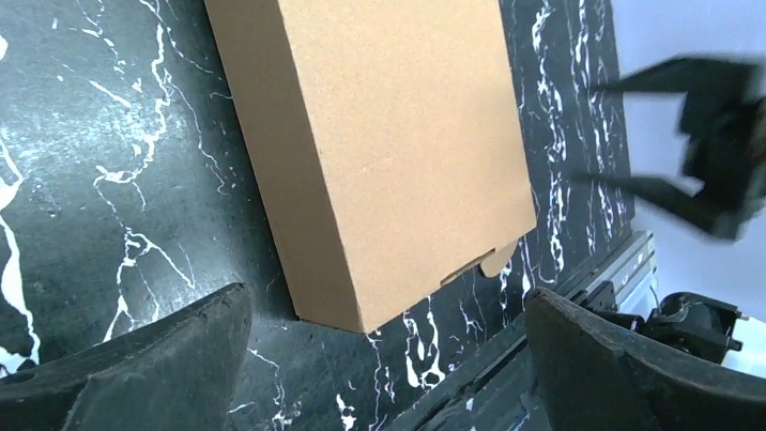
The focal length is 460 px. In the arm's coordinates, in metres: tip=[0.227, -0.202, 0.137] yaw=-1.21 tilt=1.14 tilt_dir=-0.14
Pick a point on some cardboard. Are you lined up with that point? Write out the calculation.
Cardboard: pixel (366, 62)
Where the gripper would land if lowered straight down: (212, 282)
Offset right in the picture ≈ 0.044 m
Offset up in the picture ≈ 0.109 m
Picture right, in the arm's axes = (cos(yaw), sin(yaw)) = (cos(-1.21), sin(-1.21)) = (0.353, -0.936)
Picture up, in the arm's axes = (-sin(yaw), cos(yaw)) = (0.936, 0.353)
Move = offset right × picture right + offset up × picture up = 0.044 × (0.353, -0.936) + 0.109 × (0.936, 0.353) = (0.118, -0.003) m
New position = tip + move = (0.227, -0.202) + (0.118, -0.003) = (0.345, -0.205) m
Length of the move = √(0.118² + (-0.003)²) = 0.118 m
Lined up (within 0.02 m)? 0.118 ≥ 0.02, so no
